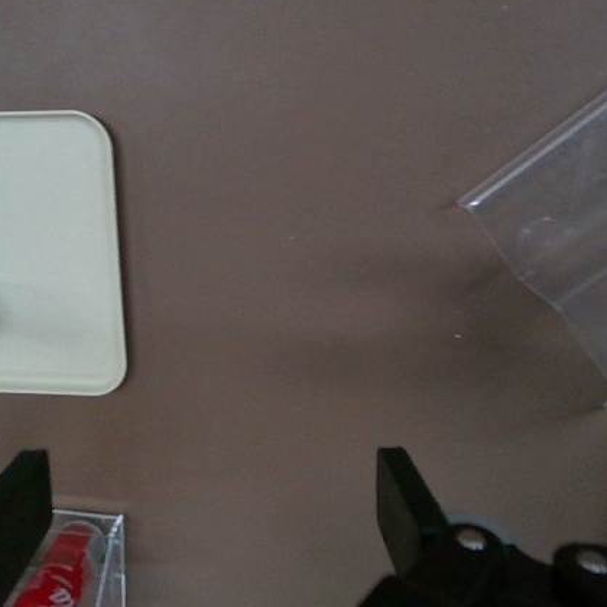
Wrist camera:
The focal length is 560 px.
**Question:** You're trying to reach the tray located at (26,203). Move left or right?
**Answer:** left

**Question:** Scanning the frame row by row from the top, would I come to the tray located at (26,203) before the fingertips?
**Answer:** yes

